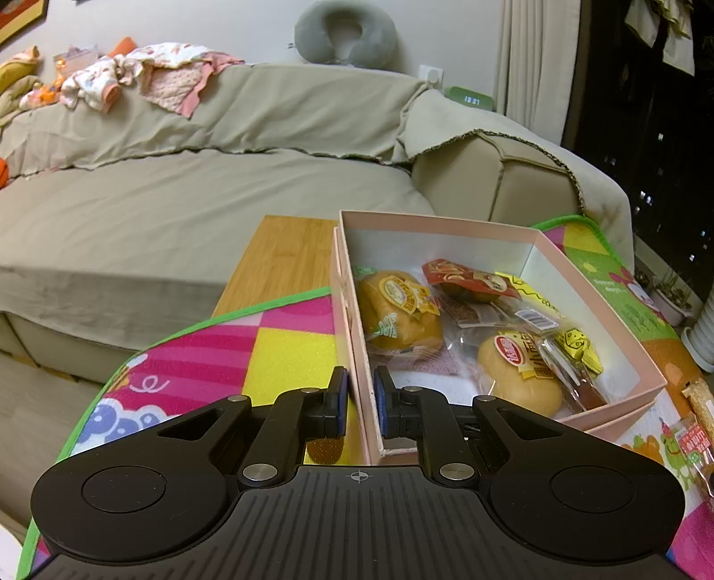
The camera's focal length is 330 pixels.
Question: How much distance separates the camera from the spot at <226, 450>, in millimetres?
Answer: 69 mm

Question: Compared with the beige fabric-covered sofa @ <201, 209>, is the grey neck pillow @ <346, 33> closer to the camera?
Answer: No

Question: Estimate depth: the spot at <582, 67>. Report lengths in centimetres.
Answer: 53.5 cm

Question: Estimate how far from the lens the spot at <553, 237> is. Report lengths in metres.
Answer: 0.425 m

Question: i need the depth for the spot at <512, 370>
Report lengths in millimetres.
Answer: 186 mm

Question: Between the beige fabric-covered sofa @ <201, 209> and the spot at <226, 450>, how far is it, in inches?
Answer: 22.8 in

